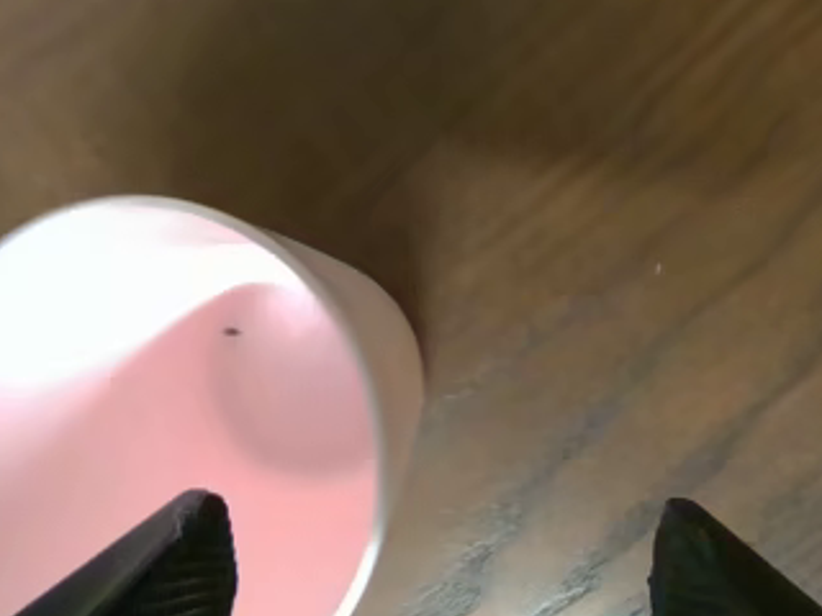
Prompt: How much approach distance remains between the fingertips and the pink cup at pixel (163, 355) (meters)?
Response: roughly 0.094 meters

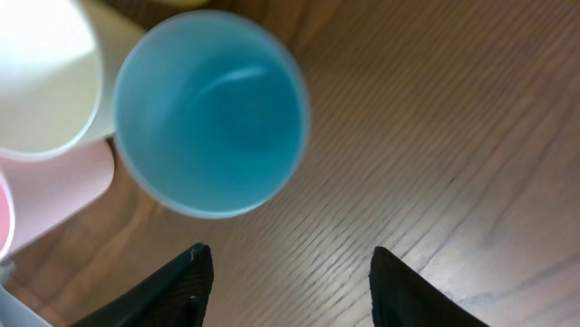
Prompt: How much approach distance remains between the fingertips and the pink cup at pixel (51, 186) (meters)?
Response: roughly 0.061 meters

